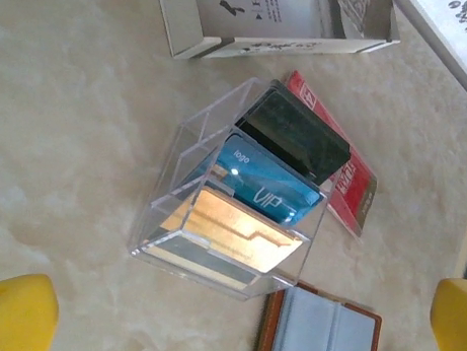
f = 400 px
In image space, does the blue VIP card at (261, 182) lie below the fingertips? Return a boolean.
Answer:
false
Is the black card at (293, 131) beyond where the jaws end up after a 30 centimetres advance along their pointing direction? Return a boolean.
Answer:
false
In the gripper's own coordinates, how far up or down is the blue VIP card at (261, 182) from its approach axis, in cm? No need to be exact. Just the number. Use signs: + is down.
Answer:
6
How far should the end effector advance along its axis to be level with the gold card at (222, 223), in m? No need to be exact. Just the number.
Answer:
0.13
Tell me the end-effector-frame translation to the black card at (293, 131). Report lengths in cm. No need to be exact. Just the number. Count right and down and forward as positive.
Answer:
(3, 3, 17)
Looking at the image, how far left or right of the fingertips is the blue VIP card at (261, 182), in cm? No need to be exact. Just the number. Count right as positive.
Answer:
1
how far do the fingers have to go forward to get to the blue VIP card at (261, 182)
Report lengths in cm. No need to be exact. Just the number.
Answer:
15
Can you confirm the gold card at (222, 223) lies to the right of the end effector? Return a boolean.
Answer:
false
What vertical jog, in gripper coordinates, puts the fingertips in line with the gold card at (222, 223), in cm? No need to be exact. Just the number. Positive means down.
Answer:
7
